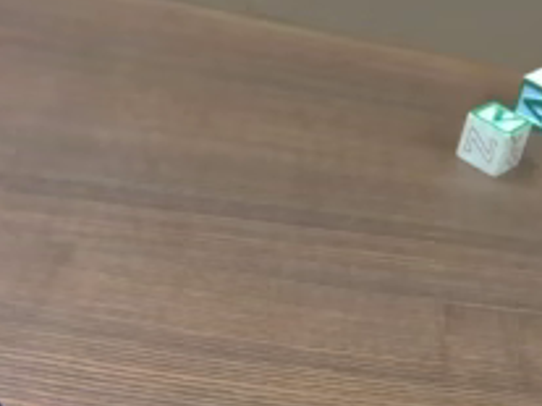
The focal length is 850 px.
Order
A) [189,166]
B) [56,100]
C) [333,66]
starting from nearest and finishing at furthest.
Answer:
[189,166], [56,100], [333,66]

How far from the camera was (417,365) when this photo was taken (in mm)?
354

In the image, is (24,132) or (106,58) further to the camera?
(106,58)

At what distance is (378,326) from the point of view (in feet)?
1.22

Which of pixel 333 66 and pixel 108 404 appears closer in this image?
pixel 108 404

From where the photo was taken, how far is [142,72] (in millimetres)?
526

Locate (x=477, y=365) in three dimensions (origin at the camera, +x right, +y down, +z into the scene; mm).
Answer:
(88, 69, 358)

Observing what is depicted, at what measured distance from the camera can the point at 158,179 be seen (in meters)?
0.44

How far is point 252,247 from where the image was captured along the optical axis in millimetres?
404

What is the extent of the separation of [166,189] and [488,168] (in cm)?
18.6

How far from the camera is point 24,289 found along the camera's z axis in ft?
1.20

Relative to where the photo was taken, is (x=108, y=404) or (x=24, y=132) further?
(x=24, y=132)

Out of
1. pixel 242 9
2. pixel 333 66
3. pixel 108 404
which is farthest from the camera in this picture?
pixel 242 9

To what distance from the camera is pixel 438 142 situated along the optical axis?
511 mm

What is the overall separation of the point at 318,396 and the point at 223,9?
1.182 ft

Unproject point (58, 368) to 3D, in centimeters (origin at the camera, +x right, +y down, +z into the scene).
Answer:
(-7.4, 5.9, 33.3)

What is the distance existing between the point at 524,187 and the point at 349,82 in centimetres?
14.0

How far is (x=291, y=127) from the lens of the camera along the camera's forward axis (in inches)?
19.70

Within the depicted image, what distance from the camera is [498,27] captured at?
1.982ft

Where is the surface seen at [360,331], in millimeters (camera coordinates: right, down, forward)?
(39, 54, 366)

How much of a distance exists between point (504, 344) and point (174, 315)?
0.466 feet

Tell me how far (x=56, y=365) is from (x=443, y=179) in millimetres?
235

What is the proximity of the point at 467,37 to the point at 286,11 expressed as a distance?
134mm
